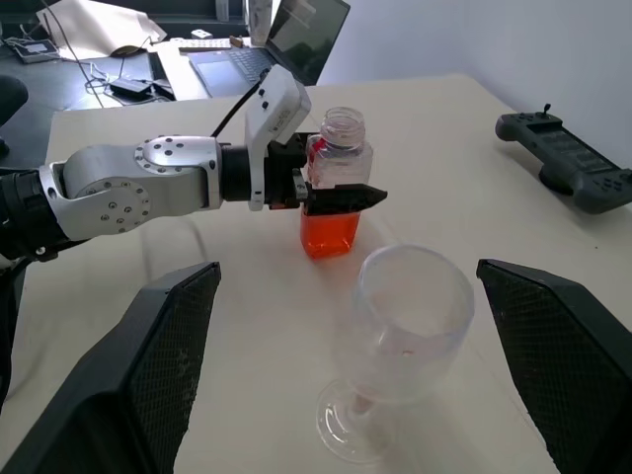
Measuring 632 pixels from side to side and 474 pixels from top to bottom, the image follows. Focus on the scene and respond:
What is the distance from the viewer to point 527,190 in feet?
1.82

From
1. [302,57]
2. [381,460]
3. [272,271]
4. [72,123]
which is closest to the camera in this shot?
[381,460]

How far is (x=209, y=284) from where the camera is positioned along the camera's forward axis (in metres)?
0.10

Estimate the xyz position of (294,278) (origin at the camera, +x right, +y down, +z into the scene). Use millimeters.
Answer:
(-17, 46, 405)

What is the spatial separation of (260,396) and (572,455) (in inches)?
11.05

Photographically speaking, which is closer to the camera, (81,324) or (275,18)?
(81,324)

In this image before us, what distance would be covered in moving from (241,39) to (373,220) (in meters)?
0.97

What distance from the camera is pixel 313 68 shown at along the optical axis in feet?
3.13

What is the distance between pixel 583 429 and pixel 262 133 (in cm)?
28.4

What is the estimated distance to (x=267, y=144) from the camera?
32.5cm

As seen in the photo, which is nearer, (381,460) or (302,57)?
(381,460)

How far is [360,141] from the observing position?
0.35m

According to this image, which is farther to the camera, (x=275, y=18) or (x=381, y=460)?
(x=275, y=18)

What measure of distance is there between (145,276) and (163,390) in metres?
0.35

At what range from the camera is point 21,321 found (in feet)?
1.12

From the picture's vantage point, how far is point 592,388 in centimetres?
6.3

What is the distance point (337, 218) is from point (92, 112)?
1.484 ft

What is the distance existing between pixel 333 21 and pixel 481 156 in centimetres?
53.9

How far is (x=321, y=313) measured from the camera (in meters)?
0.38

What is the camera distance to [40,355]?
0.32 metres

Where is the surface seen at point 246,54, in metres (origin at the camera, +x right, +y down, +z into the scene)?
(-0.187, -0.522, 1.129)

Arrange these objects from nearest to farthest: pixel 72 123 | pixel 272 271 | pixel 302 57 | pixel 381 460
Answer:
pixel 381 460, pixel 272 271, pixel 72 123, pixel 302 57

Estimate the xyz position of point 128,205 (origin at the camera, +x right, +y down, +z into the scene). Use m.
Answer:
(-0.145, -0.023, 0.310)
